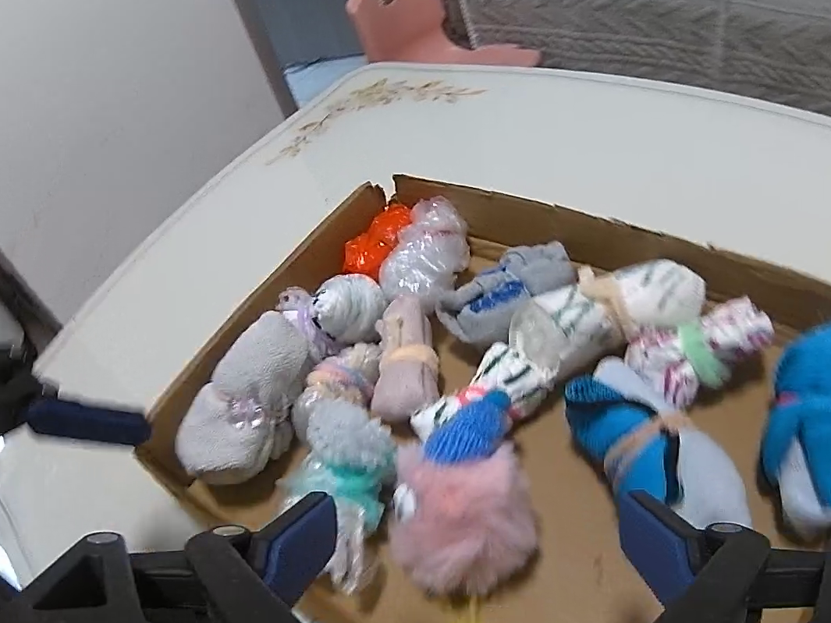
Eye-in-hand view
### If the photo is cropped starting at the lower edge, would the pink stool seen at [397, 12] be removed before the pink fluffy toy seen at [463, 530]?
No.

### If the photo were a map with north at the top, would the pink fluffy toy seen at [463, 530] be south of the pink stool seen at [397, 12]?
Yes.

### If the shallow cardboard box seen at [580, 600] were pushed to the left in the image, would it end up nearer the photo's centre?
Yes.

